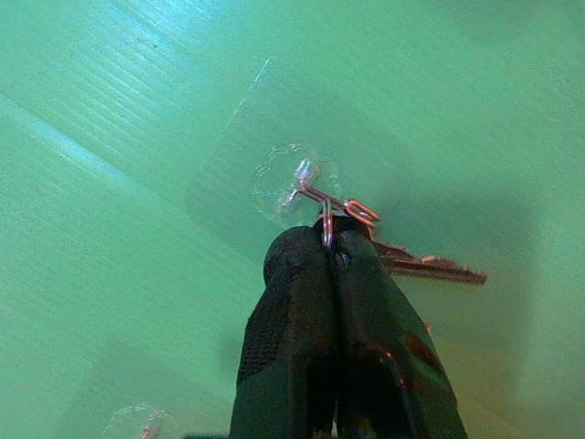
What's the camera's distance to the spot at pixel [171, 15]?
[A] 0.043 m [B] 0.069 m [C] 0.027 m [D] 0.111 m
D
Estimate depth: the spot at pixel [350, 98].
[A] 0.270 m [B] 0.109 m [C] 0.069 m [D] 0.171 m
B
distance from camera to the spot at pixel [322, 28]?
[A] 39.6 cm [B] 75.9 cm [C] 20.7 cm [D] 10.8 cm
D
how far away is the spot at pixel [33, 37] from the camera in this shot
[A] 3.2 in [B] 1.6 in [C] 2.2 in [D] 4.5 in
D
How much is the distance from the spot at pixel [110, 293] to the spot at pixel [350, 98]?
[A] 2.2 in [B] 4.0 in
B
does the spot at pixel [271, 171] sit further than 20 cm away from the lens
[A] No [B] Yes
A
